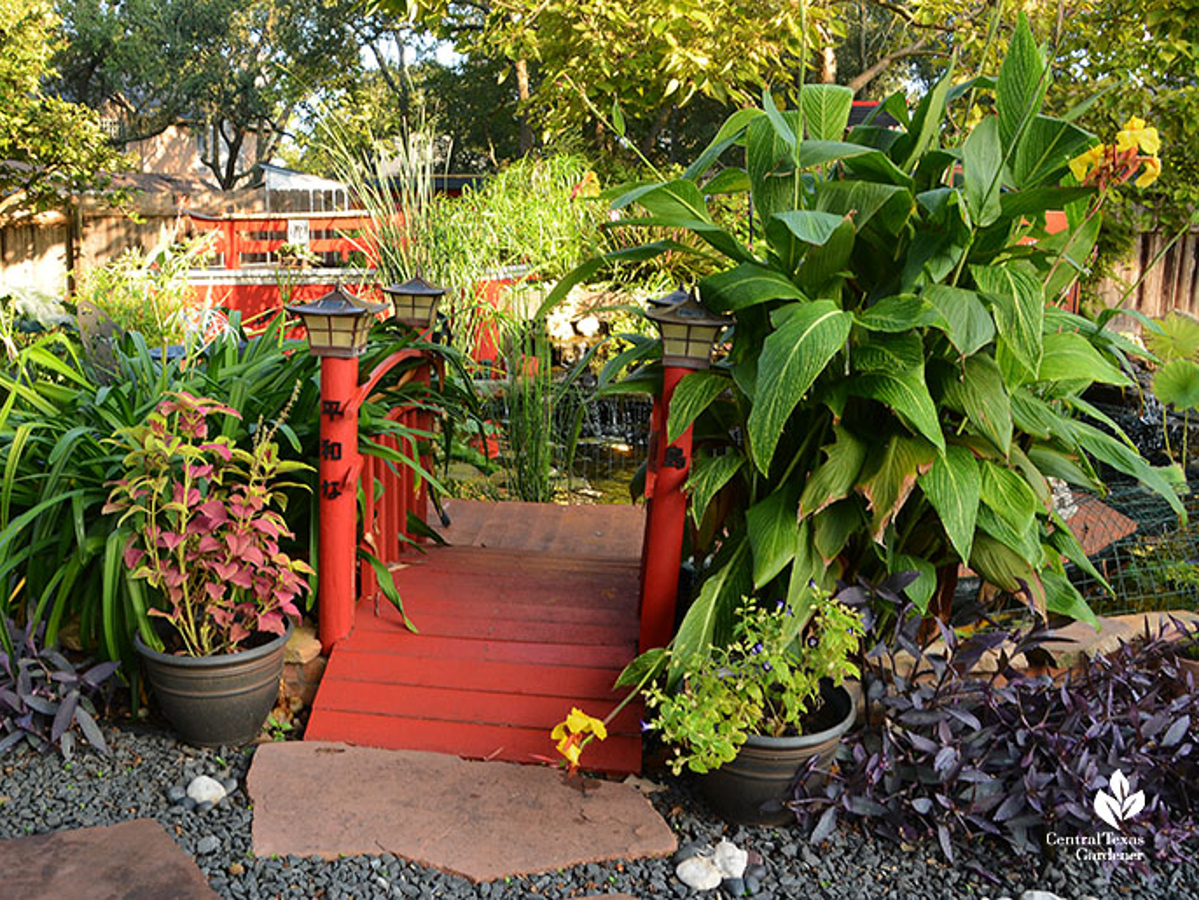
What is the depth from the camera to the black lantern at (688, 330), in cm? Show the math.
Opposite edges: (649, 319), (729, 319)
True size across the view ≈ 17.4 cm
Apparent size = 729 - 649 = 80 px
Focal length ≈ 1030 px
Depth = focal length · true size / apparent size = 1030 · 17.4 / 80 = 224.0 cm
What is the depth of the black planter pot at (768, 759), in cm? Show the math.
Opposite edges: (706, 805), (859, 684)
True size across the view ≈ 38.7 cm
Apparent size = √((859 - 706)² + (805 - 684)²) = 195 px
Depth = focal length · true size / apparent size = 1030 · 38.7 / 195 = 204.4 cm
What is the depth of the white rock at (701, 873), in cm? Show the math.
Opposite edges: (675, 874), (722, 874)
True size across the view ≈ 8.7 cm
Apparent size = 722 - 675 = 47 px
Depth = focal length · true size / apparent size = 1030 · 8.7 / 47 = 190.7 cm
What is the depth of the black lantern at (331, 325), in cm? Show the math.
Opposite edges: (287, 307), (386, 307)
True size across the view ≈ 22.9 cm
Apparent size = 386 - 287 = 99 px
Depth = focal length · true size / apparent size = 1030 · 22.9 / 99 = 238.3 cm
